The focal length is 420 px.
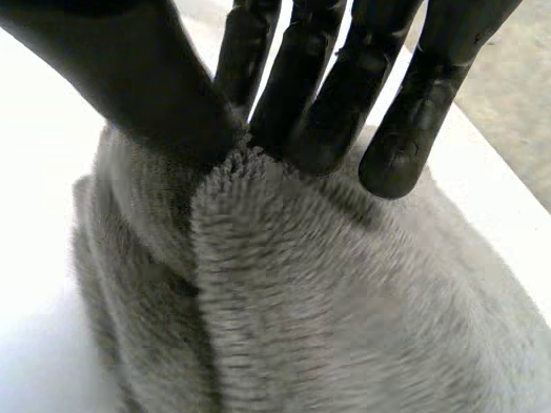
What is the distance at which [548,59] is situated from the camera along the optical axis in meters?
0.610

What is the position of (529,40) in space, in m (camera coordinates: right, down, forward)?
(0.384, -0.252, 0.625)

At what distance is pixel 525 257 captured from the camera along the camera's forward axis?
1.589 feet

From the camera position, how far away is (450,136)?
23.69 inches

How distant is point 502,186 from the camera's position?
1.914 ft

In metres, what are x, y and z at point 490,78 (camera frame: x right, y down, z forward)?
(0.346, -0.207, 0.668)

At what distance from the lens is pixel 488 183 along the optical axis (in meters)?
0.564

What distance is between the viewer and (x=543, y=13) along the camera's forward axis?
0.612 meters

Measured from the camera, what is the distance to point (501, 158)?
0.658m

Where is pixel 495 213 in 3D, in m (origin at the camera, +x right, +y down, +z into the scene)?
(0.270, 0.009, 0.515)

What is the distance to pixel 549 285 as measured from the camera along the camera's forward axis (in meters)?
0.474

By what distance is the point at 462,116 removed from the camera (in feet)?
2.247
